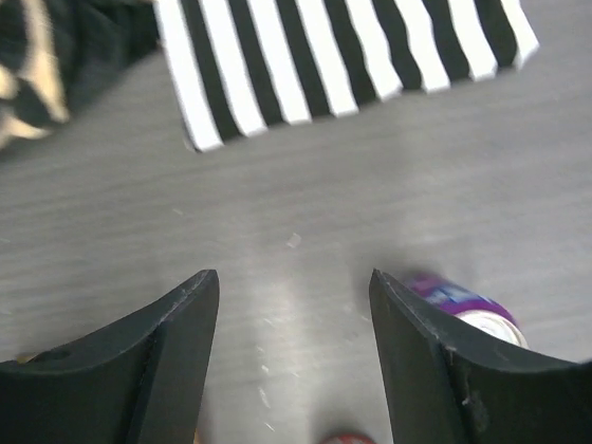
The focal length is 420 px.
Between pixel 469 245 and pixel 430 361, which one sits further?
pixel 469 245

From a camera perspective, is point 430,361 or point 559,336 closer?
point 430,361

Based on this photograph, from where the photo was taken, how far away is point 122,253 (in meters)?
0.354

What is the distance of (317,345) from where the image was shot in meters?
0.350

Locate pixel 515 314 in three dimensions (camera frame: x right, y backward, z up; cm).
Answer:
(18.5, -34.4, -7.8)

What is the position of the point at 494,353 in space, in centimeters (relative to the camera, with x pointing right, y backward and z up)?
(3.6, -7.4, -2.4)

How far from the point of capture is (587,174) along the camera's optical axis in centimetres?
34.1

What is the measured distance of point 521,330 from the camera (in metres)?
0.344

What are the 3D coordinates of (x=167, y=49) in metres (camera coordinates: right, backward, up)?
(-0.103, -0.334, 0.138)

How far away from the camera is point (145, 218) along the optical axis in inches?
13.89

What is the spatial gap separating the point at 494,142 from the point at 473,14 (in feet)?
0.335

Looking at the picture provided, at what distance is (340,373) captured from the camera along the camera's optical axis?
1.147ft

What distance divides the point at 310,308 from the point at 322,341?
0.101 ft

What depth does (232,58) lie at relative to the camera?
33.8 cm

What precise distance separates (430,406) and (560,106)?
34.9 centimetres

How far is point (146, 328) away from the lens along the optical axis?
0.091 m

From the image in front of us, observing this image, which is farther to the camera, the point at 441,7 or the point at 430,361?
the point at 441,7

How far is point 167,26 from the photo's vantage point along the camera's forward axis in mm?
330

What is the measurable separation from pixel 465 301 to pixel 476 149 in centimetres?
15.2

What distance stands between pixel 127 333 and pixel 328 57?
29.7 centimetres

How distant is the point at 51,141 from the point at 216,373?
9.58 inches
